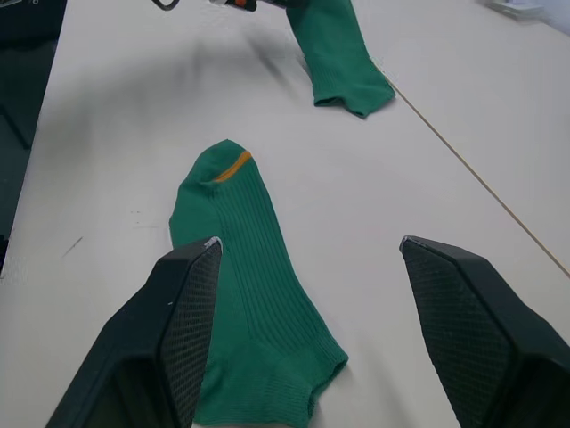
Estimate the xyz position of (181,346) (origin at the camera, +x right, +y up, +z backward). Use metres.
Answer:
(-0.020, -0.026, -0.068)

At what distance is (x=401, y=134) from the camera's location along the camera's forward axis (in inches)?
14.07

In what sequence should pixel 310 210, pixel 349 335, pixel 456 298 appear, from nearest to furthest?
1. pixel 456 298
2. pixel 349 335
3. pixel 310 210

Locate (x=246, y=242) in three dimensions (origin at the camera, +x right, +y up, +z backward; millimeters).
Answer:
(-27, -21, -246)

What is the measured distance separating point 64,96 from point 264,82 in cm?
21.0

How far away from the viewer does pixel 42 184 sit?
0.277 m

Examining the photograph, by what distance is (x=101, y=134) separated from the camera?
0.321m

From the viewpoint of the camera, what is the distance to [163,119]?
0.341 metres

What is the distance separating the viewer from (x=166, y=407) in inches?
2.48

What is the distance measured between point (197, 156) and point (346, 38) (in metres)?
0.236

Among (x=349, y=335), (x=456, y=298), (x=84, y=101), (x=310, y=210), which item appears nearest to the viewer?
(x=456, y=298)

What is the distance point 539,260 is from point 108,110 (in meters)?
0.407

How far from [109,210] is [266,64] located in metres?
0.265

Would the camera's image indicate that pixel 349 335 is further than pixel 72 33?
No

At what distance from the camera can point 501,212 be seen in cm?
29.5

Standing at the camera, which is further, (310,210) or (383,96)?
(383,96)

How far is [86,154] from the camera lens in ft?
0.992

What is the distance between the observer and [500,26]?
0.586 metres

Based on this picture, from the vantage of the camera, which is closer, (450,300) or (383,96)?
(450,300)

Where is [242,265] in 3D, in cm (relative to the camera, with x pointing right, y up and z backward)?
(-2.8, -3.5, -23.3)

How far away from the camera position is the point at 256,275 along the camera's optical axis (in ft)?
0.754

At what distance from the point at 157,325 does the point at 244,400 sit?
0.464 ft
